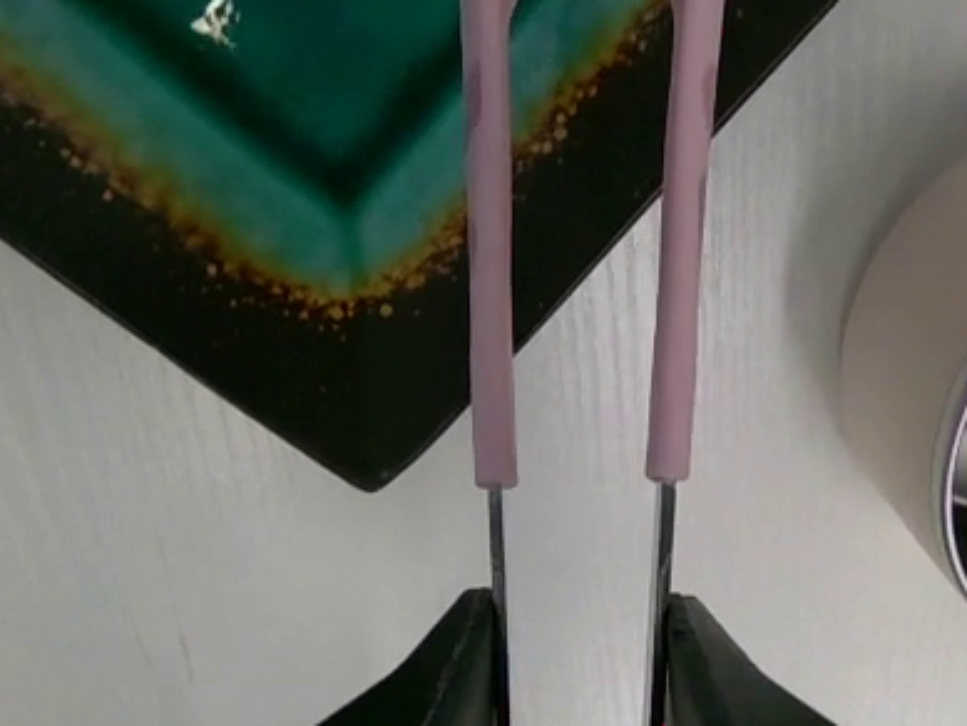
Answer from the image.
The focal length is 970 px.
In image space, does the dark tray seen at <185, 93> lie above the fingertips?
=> Yes
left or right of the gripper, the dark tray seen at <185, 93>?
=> Left
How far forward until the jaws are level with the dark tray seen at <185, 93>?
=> Approximately 92 millimeters
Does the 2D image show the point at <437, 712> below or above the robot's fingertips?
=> Below
